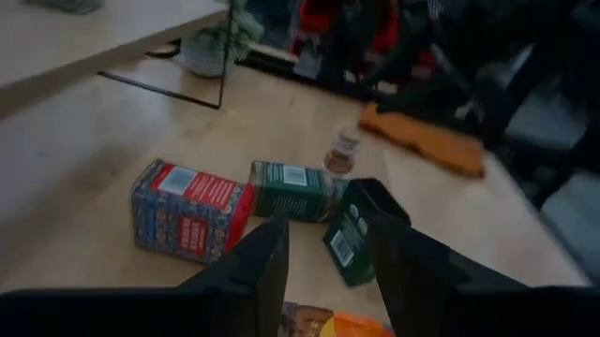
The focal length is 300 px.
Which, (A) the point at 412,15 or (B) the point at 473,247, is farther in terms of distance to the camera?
(B) the point at 473,247

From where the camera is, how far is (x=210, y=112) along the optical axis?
448mm

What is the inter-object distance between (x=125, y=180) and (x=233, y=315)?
0.994ft

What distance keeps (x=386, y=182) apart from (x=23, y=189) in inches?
15.68

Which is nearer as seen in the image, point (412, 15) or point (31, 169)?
point (31, 169)

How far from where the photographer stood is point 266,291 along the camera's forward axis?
0.07 meters

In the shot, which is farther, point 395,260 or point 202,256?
point 202,256

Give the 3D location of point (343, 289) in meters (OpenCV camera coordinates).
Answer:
(0.037, 0.105, 0.268)

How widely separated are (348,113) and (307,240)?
343 millimetres

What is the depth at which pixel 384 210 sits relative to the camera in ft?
0.78

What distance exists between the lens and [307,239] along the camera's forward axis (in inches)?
11.97

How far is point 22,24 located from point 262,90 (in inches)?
15.65

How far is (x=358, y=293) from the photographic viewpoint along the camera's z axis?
0.884ft

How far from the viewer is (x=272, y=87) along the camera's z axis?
589mm

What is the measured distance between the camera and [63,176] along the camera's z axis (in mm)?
283

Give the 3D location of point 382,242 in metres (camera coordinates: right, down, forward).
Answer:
(0.024, 0.021, 0.090)

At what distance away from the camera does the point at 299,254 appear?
0.938 feet

